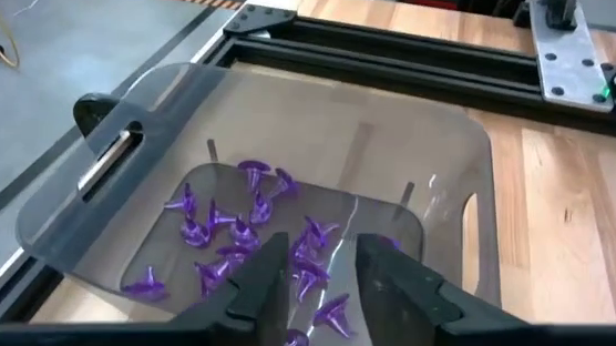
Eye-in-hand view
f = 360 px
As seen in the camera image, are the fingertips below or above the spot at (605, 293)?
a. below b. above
b
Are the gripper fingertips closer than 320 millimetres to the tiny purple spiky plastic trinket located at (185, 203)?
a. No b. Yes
b
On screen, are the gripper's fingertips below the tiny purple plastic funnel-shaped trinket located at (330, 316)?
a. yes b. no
b
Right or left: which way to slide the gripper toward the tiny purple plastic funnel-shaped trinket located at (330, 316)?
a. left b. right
b
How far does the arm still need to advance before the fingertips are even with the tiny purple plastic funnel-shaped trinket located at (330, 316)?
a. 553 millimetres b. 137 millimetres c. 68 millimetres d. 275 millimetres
c
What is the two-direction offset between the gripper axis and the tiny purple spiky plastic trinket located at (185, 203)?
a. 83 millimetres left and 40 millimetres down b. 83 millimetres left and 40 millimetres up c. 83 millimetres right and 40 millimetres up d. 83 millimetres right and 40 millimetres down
a
